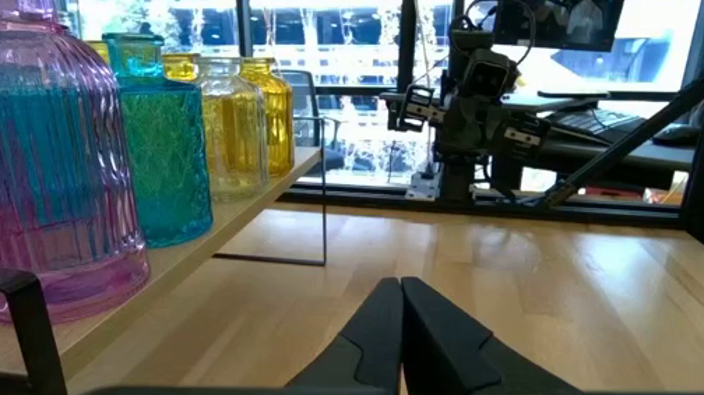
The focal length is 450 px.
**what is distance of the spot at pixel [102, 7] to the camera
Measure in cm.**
192.3

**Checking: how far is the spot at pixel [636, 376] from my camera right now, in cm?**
36.3

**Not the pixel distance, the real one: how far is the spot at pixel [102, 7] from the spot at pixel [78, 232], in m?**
2.115

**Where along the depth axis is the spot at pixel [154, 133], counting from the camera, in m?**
0.254

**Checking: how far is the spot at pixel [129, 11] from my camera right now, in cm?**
192.2

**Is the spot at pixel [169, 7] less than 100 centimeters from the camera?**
No

